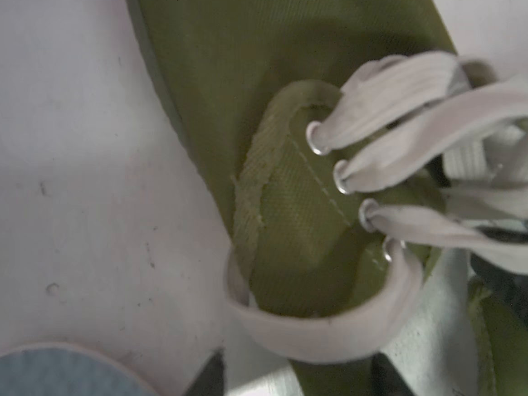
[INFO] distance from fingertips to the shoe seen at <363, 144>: 2.6 in
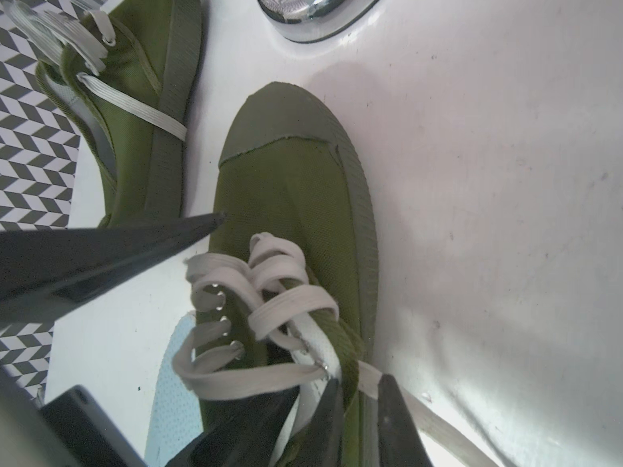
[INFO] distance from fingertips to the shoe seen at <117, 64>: 12.2 in
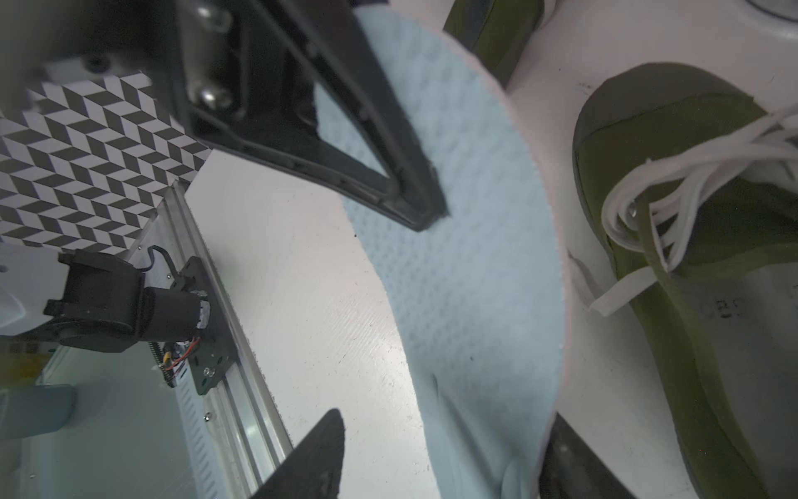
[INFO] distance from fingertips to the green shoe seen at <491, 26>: 10.4 in
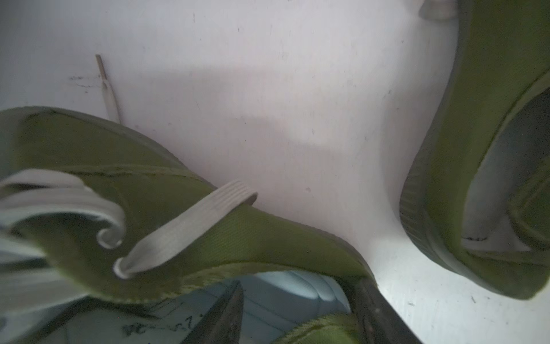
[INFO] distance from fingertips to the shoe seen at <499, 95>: 4.8 in
